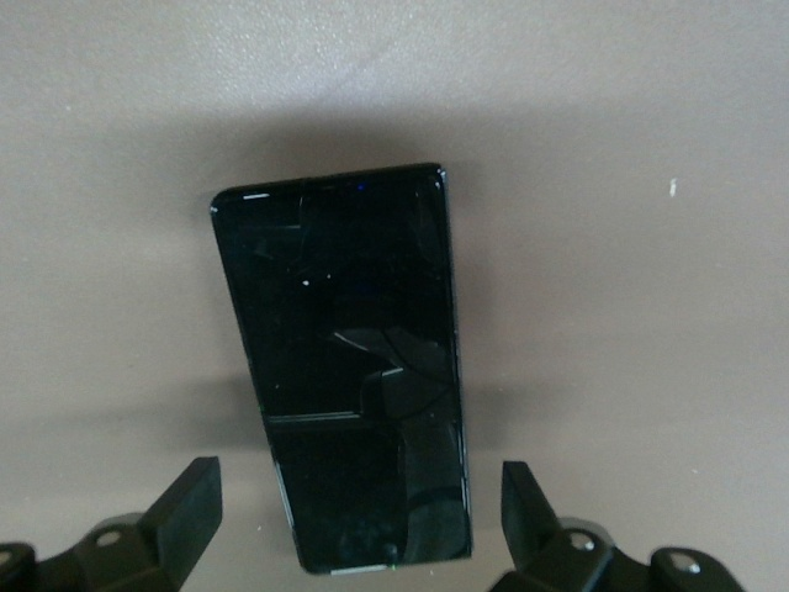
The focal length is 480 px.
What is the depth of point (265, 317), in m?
0.152
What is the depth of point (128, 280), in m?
0.159
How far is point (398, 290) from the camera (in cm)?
14.9
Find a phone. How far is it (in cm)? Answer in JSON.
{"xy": [338, 262], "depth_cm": 14.5}
